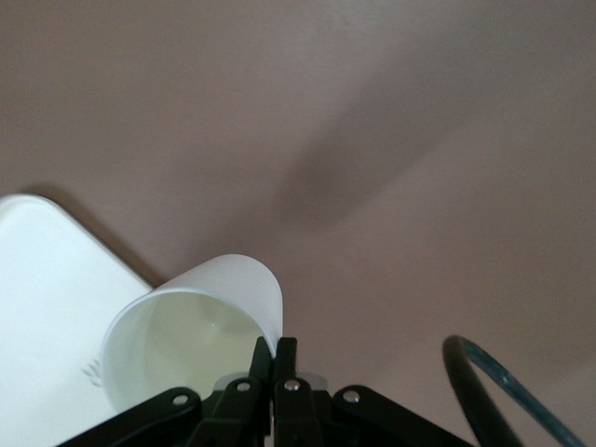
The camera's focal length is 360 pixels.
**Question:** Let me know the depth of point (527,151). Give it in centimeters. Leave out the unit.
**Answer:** 29.9

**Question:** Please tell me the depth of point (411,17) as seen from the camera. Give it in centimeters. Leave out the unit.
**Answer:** 26.7

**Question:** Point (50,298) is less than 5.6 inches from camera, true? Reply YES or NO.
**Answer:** NO.

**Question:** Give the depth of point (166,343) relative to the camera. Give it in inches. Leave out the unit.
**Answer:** 7.4

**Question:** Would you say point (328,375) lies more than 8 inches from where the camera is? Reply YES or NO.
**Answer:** YES.

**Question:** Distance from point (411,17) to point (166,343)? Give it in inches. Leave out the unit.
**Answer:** 10.9

